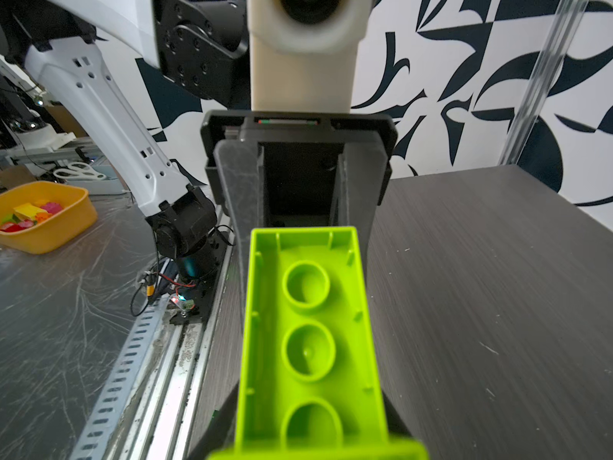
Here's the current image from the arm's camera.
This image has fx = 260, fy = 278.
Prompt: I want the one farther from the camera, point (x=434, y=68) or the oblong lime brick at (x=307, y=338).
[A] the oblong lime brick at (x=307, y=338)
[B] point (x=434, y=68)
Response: B

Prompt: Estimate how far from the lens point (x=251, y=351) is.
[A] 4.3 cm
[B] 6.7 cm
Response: B

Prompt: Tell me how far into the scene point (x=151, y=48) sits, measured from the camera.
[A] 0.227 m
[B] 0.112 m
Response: A

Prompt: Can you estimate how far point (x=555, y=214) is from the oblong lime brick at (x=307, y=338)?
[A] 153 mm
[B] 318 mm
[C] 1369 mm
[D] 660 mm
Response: D

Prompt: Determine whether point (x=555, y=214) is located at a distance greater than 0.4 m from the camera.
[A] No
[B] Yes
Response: B

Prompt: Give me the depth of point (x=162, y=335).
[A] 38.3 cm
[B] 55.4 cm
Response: A

